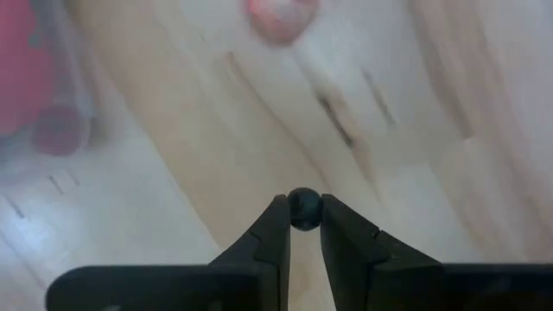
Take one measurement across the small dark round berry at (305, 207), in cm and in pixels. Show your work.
Physical size ≈ 1.5 cm
Opposite edges: (305, 187), (305, 231)
Size in the image = 231 - 187 = 44 px
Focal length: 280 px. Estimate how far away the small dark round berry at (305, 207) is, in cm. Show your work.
Distance = focal length * physical size / size in the image = 280 * 1.5 / 44 = 9.5 cm
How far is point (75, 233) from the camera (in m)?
0.143
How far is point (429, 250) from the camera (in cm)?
13.7
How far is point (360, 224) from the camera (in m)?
0.079
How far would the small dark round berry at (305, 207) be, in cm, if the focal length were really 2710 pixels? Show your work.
Distance = focal length * physical size / size in the image = 2710 * 1.5 / 44 = 92.4 cm
